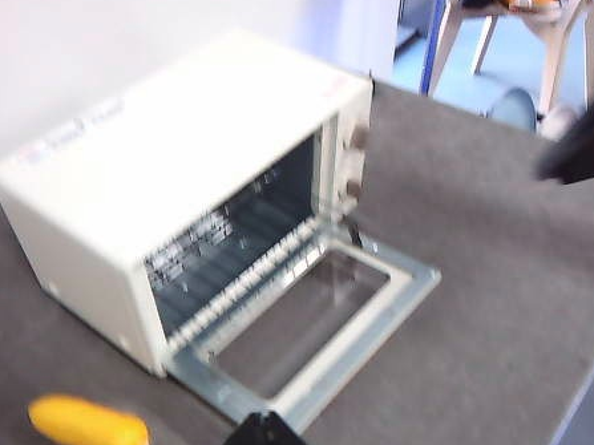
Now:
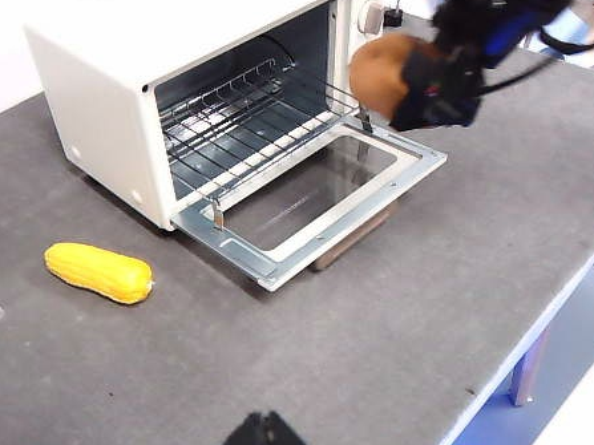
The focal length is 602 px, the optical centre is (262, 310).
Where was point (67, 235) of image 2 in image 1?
[50, 380]
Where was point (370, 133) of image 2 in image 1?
[358, 246]
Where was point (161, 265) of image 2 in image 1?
[155, 411]
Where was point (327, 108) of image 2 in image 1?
[312, 215]
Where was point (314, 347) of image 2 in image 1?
out of view
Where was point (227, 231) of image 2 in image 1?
[223, 377]
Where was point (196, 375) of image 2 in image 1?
out of view
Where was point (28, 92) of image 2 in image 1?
out of view
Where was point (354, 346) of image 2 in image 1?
out of view
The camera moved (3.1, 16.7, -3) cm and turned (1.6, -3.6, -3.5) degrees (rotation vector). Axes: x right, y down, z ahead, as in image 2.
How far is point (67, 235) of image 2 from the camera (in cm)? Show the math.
Same point in image 1: (50, 380)
Lens distortion: small
Corrected for the turn = (50, 380) rotated by (-1.6, 3.6, 3.5) degrees = (87, 384)
Parallax in y = 384 - 235 = 149 px
Pixels from centre = 384 - 310 = 74 px
Depth = (focal length × move down - pixels from centre × move ahead) / parallax = (602 × 16.7 - 74 × (-3)) / 149 = (10053.4 - (-222)) / 149 = 10275.4 / 149 = 69.0 cm
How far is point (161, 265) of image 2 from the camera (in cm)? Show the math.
Same point in image 1: (155, 411)
Lens distortion: small
Corrected for the turn = (155, 411) rotated by (-1.6, 3.6, 3.5) degrees = (187, 422)
Parallax in y = 422 - 265 = 157 px
Pixels from centre = 422 - 310 = 112 px
Depth = (focal length × move down - pixels from centre × move ahead) / parallax = (602 × 16.7 - 112 × (-3)) / 157 = (10053.4 - (-336)) / 157 = 10389.4 / 157 = 66.2 cm
